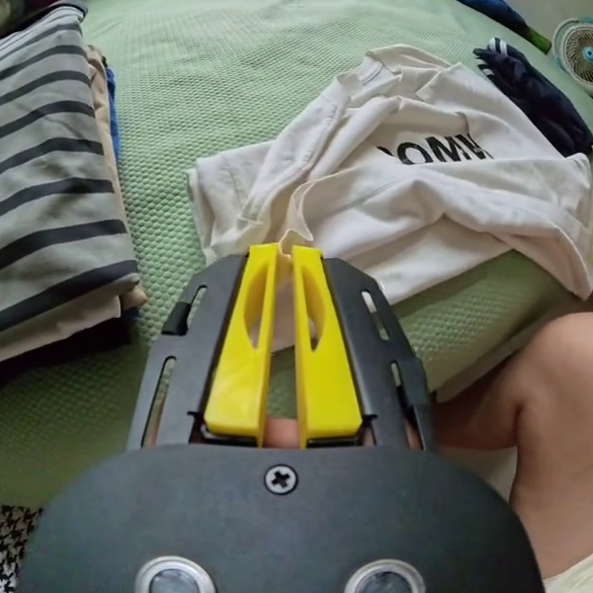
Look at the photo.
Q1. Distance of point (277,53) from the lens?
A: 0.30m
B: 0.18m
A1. A

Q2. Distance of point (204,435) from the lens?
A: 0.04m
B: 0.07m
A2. B

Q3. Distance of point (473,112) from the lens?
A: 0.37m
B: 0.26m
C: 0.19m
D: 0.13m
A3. B

